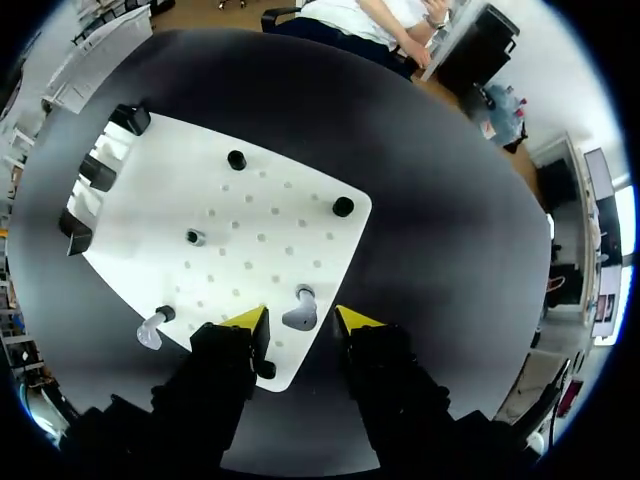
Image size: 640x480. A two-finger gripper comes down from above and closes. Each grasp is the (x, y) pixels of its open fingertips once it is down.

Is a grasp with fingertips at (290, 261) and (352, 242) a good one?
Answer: No

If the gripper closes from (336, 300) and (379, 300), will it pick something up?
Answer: No

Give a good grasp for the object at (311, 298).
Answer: [[265, 312], [329, 295]]

